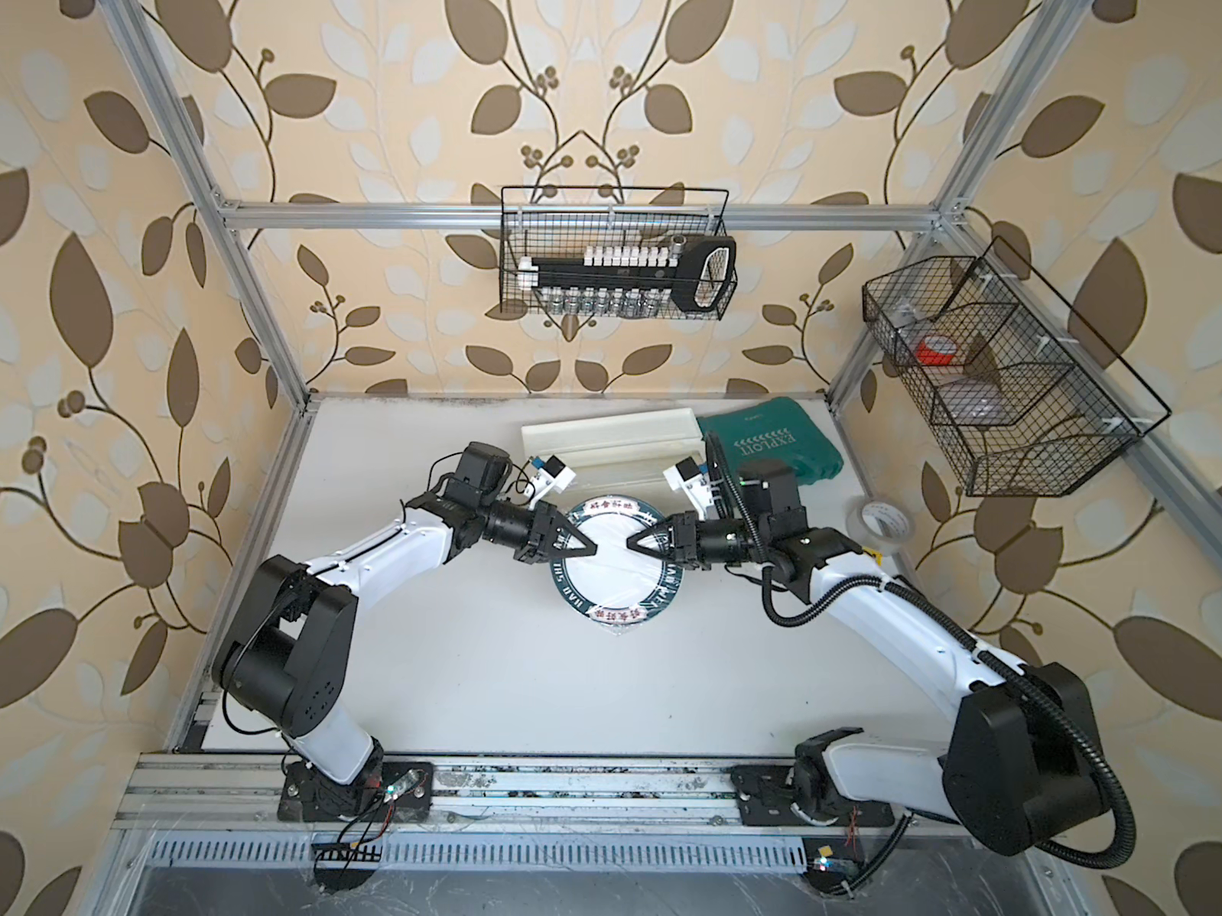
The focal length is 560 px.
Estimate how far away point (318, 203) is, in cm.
94.0
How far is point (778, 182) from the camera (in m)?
0.905
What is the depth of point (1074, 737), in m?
0.390
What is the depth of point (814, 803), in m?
0.673
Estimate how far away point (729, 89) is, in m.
0.809
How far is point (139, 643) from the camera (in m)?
0.785
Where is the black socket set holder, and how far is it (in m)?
(697, 274), 0.856 m
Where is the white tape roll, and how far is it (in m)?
(875, 522), 1.024 m
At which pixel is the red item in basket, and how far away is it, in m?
(939, 350), 0.824 m
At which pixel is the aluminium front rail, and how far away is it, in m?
(154, 795), 0.767 m
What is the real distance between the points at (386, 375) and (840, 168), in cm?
92.1
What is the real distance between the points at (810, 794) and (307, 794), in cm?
63.5
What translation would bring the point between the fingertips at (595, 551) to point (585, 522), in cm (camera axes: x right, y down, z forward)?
-1.3, -3.9, 1.1
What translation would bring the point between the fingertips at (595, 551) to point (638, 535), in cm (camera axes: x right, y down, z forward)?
5.8, -2.4, -1.2
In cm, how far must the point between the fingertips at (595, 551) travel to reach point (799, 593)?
26.3
